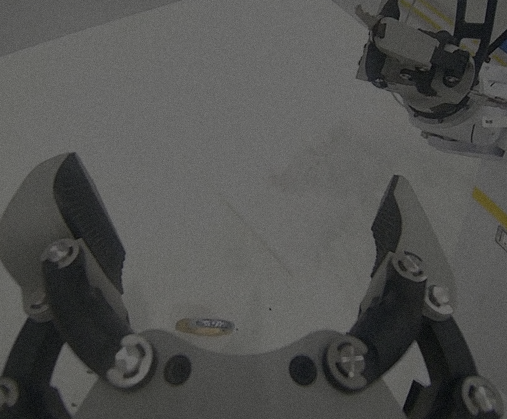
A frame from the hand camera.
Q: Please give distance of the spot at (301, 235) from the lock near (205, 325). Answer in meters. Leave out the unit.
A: 0.146
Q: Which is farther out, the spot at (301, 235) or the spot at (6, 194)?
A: spot at (301, 235)
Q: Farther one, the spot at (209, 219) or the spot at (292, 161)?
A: spot at (292, 161)
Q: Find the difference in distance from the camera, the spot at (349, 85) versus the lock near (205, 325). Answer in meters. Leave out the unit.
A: 0.219
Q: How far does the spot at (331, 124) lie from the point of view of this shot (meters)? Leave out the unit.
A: 0.456
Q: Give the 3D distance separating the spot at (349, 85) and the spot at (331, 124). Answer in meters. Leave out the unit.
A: 0.116
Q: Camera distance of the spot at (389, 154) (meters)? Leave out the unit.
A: 0.477
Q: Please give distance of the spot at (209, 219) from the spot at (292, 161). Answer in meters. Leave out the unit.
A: 0.143
